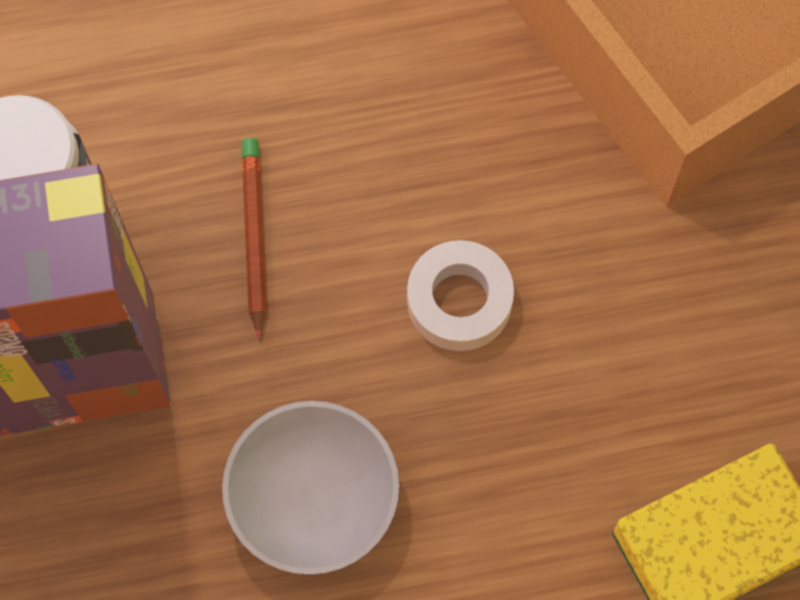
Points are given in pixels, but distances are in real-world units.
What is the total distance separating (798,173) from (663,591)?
26.8 cm

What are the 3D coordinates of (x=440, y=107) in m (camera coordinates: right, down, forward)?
(0.024, -0.114, 1.027)

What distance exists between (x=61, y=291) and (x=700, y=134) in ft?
1.187

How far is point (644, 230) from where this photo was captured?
1002 millimetres

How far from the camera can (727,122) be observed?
94.1 cm

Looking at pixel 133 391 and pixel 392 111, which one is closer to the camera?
pixel 133 391

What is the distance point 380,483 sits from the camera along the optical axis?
939mm

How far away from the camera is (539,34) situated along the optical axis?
1.034 m

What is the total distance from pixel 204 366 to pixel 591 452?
0.725ft

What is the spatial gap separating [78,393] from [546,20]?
34.4 centimetres

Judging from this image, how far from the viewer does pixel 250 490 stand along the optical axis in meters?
0.942

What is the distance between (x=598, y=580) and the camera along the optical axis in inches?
36.86

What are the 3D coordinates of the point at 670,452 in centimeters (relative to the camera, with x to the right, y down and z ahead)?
(14.9, 8.4, 95.9)

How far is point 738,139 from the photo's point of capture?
97.4 cm

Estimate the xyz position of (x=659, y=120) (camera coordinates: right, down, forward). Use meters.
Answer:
(0.141, -0.097, 0.942)

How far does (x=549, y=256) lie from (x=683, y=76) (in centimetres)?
13.9

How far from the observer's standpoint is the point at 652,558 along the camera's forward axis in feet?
2.982

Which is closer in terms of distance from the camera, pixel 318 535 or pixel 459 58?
pixel 318 535

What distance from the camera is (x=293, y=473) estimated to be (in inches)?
37.47

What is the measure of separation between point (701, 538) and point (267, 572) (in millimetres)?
232
